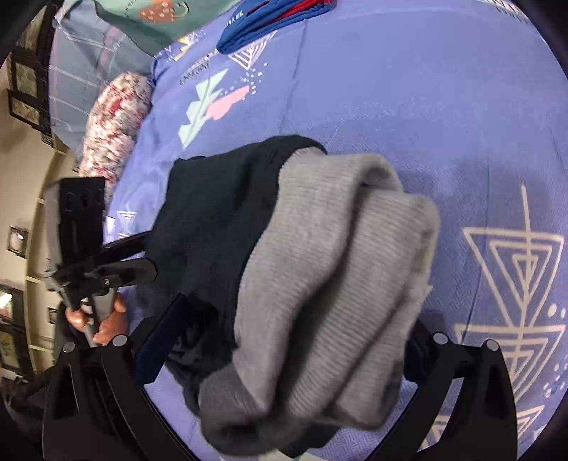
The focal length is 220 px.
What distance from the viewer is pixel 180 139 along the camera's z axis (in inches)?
13.17

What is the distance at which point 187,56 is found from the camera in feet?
1.37

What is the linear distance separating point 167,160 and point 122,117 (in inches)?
17.05

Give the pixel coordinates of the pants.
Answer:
[212,220]

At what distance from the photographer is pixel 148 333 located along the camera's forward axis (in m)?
0.07

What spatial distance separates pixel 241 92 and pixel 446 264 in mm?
307

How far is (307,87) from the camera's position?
0.614 feet

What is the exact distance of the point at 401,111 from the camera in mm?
129

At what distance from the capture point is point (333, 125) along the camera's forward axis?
161 millimetres

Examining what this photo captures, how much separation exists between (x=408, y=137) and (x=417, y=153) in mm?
15

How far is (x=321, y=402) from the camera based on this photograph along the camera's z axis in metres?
0.06

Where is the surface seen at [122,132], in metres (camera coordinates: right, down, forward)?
(-0.517, -0.323, 0.515)

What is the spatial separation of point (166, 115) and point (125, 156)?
0.26m

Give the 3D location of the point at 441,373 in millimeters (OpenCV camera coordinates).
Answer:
(54, 47, 47)

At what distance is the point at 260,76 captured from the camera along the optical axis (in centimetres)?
24.3

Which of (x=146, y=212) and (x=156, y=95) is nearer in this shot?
(x=146, y=212)

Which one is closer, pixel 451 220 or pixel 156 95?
pixel 451 220

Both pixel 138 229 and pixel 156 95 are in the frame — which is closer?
pixel 138 229
